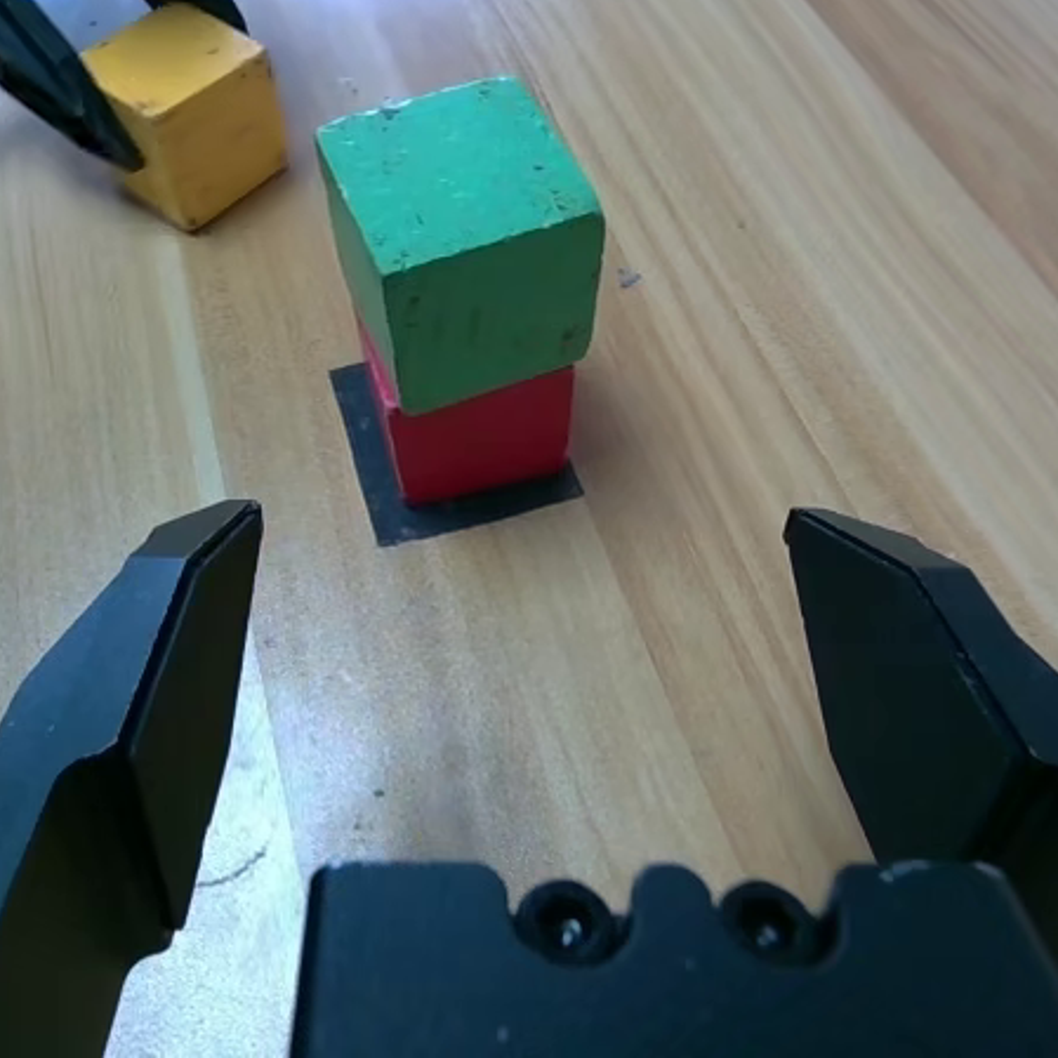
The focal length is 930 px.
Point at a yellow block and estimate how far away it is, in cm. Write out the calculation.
Location: (189, 86)
Edges: (159, 10), (223, 207)
Span in pixels = sqrt((223 - 159)^2 + (207 - 10)^2) = 207 px
True span: about 5.6 cm
Depth = focal length * true span / span in pixels = 930 * 5.6 / 207 = 25.2 cm
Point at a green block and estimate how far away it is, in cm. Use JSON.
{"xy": [463, 203], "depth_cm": 15.3}
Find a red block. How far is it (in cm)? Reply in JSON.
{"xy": [493, 439], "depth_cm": 19.8}
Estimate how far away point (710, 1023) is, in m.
0.05
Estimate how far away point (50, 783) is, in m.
0.07
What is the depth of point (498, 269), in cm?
15.4
